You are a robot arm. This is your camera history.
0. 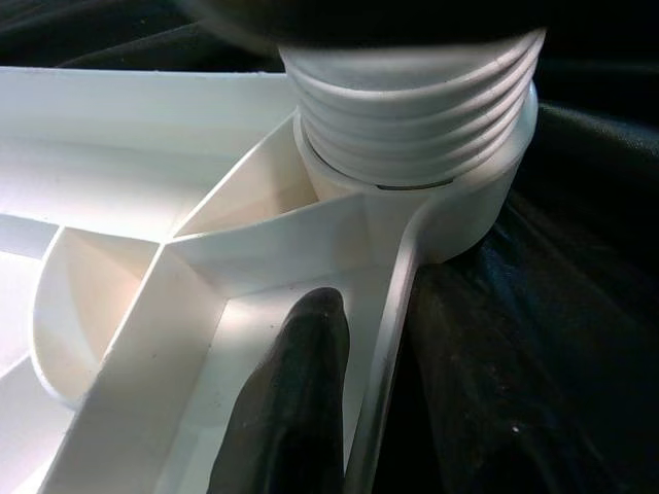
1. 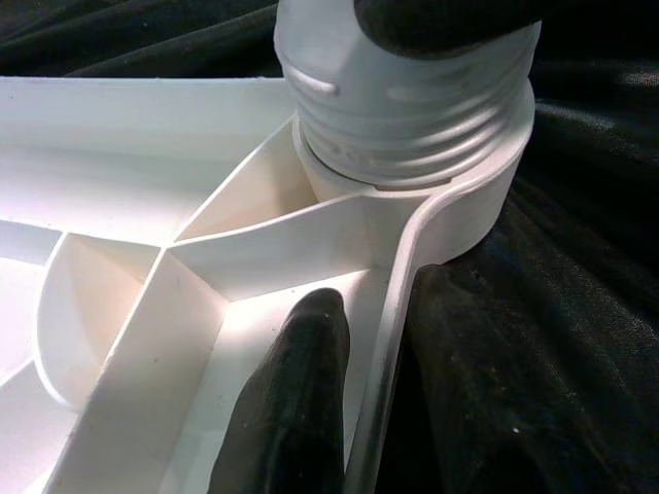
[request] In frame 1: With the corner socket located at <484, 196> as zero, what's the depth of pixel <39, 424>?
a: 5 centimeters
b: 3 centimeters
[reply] b
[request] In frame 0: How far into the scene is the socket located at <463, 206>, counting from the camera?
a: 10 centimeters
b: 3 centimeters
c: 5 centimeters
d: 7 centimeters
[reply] a
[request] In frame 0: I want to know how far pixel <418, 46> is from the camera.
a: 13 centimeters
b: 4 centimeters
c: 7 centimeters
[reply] c
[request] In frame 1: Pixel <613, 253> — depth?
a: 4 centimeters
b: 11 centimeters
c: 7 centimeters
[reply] b
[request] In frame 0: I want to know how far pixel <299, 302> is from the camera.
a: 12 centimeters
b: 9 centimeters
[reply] b
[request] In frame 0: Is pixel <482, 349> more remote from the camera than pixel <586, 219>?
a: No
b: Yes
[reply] a
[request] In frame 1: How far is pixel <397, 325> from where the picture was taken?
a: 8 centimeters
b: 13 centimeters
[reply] a
